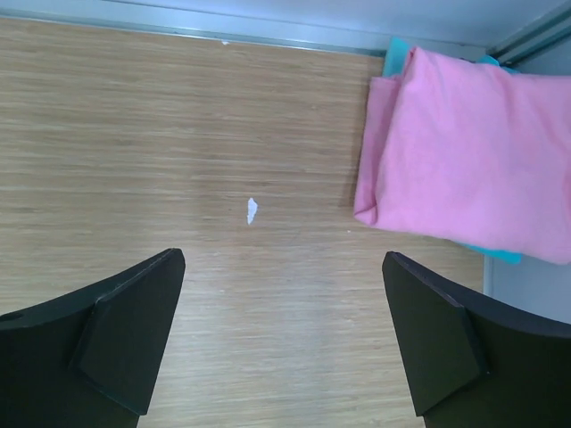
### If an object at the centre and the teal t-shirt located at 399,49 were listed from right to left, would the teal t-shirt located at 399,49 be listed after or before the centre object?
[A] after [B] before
[B]

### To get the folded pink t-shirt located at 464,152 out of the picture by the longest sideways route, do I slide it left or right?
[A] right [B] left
[B]

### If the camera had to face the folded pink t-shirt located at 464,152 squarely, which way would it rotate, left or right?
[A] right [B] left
[A]

